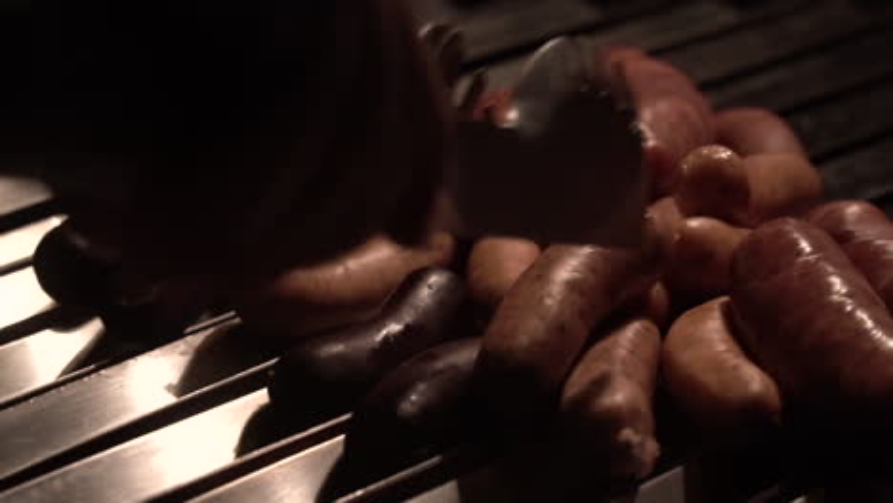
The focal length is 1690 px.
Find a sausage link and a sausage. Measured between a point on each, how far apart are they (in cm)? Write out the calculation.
Sausage link: at (615, 401), depth ≈ 72.1 cm
Sausage: at (338, 286), depth ≈ 78.4 cm
Offset across the image ≈ 13.1 cm
Depth offset = 78.4 − 72.1 = 6.3 cm
Distance = √(offset across the image² + depth offset²) = √(13.1² + 6.3²) = 14.5 cm
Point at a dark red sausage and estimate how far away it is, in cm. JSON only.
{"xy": [554, 322], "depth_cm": 73.9}
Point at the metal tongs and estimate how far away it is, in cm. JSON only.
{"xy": [548, 157], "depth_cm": 71.5}
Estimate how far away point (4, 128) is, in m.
0.582
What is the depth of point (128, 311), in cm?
80.5
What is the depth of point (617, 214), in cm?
72.6
